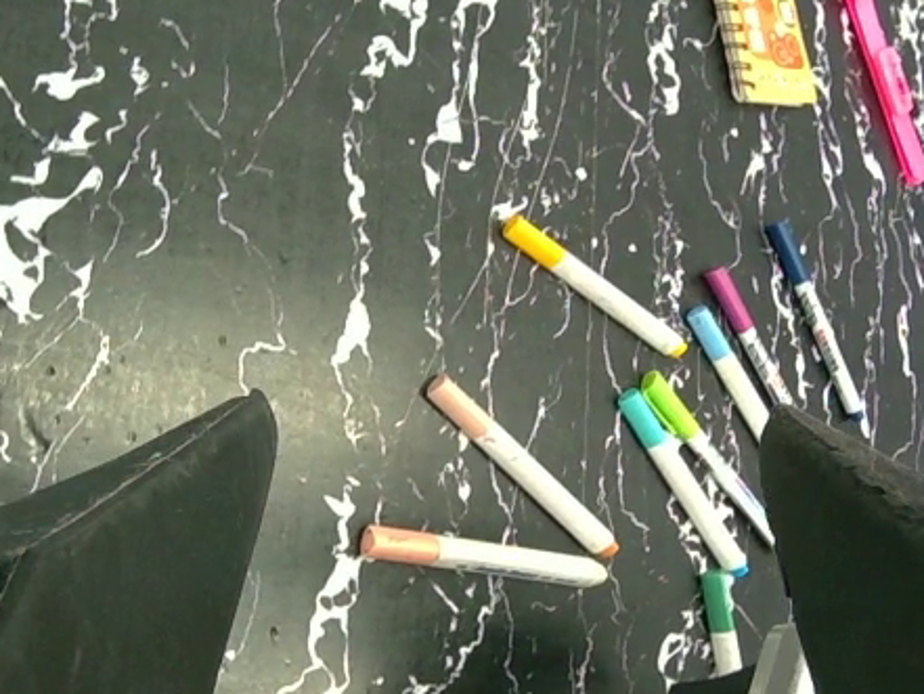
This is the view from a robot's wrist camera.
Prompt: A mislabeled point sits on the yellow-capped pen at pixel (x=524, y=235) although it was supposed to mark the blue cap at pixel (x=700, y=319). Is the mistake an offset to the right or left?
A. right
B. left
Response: B

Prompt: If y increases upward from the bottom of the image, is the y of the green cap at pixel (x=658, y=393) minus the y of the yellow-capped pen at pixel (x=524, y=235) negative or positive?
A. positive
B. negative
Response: B

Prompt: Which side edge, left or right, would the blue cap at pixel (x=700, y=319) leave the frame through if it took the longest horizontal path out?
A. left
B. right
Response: A

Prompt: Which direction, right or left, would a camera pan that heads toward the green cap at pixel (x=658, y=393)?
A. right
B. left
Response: A

